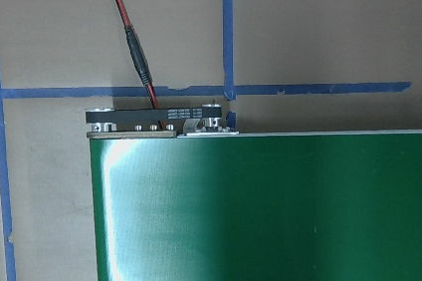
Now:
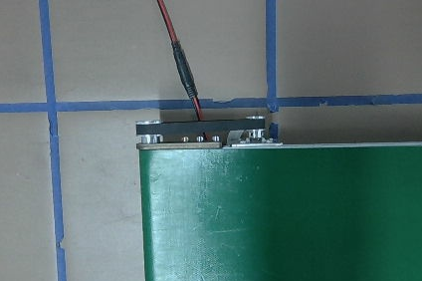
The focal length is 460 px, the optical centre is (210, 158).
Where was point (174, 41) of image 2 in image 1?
[127, 25]
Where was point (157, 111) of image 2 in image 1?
[110, 98]
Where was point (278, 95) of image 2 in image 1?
[235, 82]
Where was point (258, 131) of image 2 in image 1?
[214, 119]
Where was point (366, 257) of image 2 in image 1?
[323, 247]
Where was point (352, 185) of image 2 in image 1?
[309, 175]
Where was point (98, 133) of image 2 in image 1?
[47, 121]
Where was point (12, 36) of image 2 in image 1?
out of view
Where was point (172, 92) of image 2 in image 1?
[125, 78]
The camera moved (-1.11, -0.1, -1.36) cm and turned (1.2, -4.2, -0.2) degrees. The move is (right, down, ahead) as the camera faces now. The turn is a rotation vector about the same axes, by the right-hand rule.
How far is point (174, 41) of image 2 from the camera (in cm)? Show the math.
Same point in image 1: (127, 25)
Lens distortion: small
With the camera's turn undone = (127, 25) rotated by (-1.2, 4.2, 0.2) degrees = (162, 36)
Parallax in x = 162 − 174 = -12 px
Pixels from centre = 162 − 210 = -48 px
Depth = (focal length × move right − pixels from centre × move ahead) / parallax = (460 × (-1.11) − (-48) × (-1.36)) / (-12) = (-510.6 − 65.28) / (-12) = -575.88 / (-12) = 48.0 cm
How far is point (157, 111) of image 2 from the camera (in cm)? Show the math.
Same point in image 1: (110, 98)
Lens distortion: small
With the camera's turn undone = (110, 98) rotated by (-1.2, 4.2, 0.2) degrees = (145, 108)
Parallax in x = 145 − 157 = -12 px
Pixels from centre = 145 − 210 = -65 px
Depth = (focal length × move right − pixels from centre × move ahead) / parallax = (460 × (-1.11) − (-65) × (-1.36)) / (-12) = (-510.6 − 88.4) / (-12) = -599 / (-12) = 49.9 cm
